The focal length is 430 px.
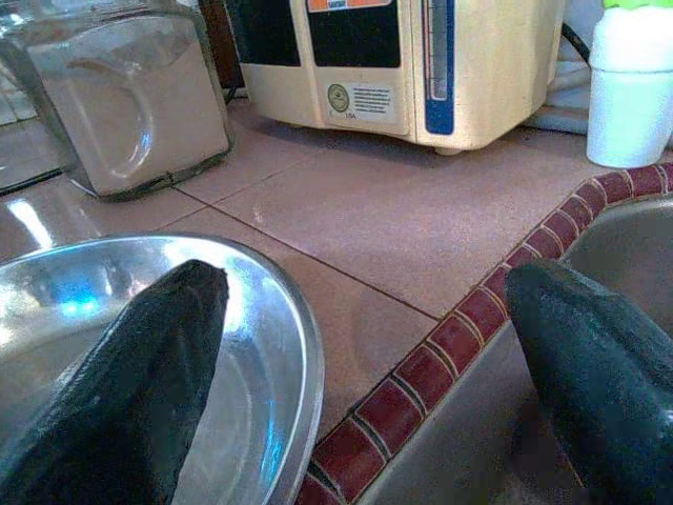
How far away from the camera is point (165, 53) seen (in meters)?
0.271

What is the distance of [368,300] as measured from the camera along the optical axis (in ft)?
0.582

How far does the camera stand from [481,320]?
0.164m

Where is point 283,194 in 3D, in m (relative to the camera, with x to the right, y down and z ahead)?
(-0.033, -0.034, 0.275)

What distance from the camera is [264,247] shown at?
223 mm

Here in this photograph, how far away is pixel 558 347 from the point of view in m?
0.078

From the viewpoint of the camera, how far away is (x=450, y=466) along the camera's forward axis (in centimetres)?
16.0

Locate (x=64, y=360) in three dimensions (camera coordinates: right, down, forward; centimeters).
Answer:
(-10.8, 4.6, 16.8)

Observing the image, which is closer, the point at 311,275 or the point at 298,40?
the point at 311,275

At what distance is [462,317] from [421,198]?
0.097m

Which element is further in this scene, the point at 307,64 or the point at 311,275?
the point at 307,64

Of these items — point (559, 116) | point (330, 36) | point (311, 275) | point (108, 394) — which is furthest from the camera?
point (559, 116)

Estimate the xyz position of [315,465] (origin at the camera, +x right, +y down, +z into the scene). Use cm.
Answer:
(-0.5, 6.3, 12.0)

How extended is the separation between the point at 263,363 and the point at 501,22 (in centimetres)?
20.2

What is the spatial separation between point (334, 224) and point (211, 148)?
0.444 feet

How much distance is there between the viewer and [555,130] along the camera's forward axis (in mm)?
295

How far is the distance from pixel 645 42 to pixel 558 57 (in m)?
0.122

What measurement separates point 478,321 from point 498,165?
0.136 metres

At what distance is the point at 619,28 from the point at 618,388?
0.216 metres

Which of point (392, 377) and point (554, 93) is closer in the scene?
point (392, 377)

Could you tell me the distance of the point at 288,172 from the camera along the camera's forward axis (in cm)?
30.3

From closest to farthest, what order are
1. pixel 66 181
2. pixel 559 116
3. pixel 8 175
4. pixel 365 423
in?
pixel 365 423, pixel 559 116, pixel 66 181, pixel 8 175

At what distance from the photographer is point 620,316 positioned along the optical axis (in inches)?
2.67
